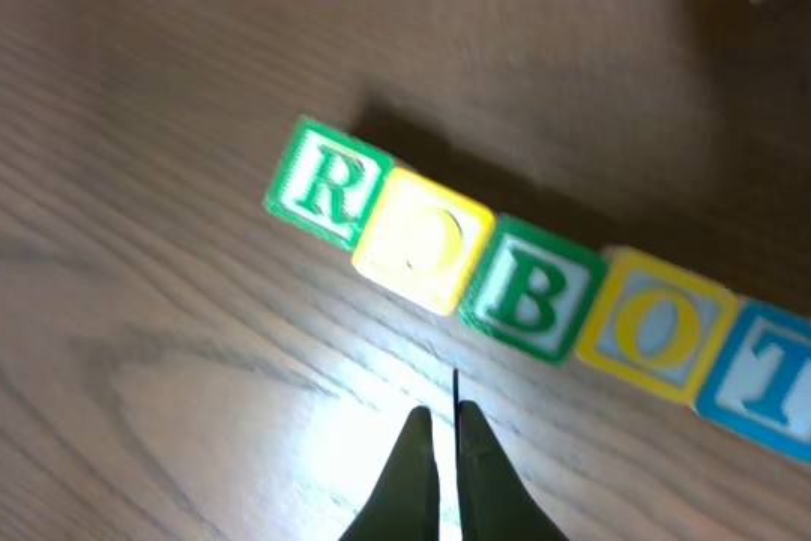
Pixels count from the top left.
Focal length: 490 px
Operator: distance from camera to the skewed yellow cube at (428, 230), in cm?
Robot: Roughly 12.6 cm.
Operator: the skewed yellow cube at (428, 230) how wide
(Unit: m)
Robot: Roughly 0.030 m.
